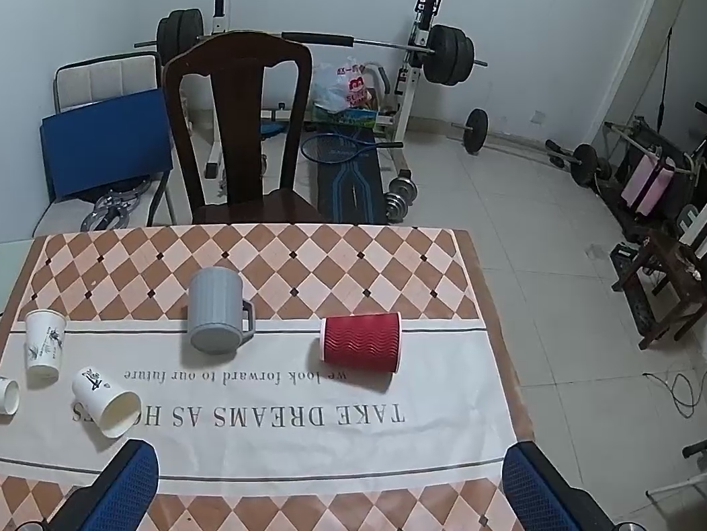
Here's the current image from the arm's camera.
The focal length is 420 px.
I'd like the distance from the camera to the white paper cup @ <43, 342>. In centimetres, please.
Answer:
51.0 cm.
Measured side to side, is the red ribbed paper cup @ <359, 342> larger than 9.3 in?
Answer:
Nope.
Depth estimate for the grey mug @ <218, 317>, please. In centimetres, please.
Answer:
54.8 cm.
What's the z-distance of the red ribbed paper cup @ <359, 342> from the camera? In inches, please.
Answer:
22.0 in.
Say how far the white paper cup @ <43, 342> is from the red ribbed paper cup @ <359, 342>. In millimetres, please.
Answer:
469 mm.
